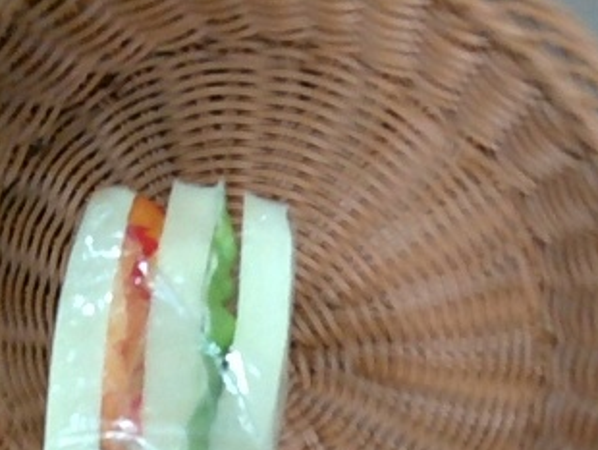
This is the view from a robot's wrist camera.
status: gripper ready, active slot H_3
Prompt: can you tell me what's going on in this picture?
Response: a sandwich in clear plastic wrap is sitting in a brown woven basket. it has three slices of white bread with orange-red filling in one layer and something green in the other. the view is a bit blurry and the bottom of the sandwich is cut off.

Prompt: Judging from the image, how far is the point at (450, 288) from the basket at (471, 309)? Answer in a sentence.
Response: The distance of the point at (450, 288) from the basket at (471, 309) is about 0.4in.

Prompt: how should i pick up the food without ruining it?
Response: grip it gently from the sides, since it's soft and could get squashed.

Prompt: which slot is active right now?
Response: the active slot is H_3.

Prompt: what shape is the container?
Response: round and bowl-like

